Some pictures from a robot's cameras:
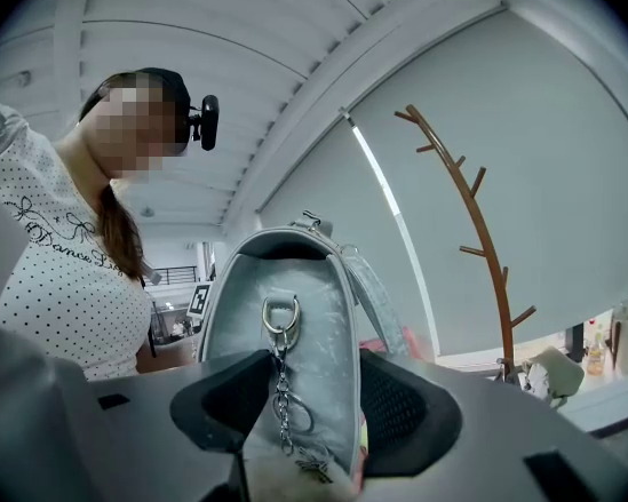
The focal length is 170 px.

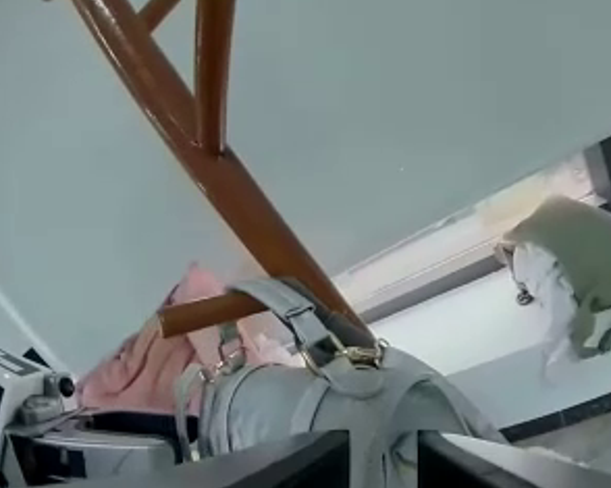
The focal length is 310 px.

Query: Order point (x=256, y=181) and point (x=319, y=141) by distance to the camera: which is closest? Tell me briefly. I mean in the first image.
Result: Point (x=319, y=141), I think.
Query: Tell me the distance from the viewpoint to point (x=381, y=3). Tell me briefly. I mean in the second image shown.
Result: Maybe 0.49 metres.
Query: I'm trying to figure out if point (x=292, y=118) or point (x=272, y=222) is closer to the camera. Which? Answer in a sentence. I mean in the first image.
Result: The nearer one is point (x=292, y=118).
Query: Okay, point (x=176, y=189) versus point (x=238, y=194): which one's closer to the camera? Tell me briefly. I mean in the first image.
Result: Should be point (x=176, y=189).
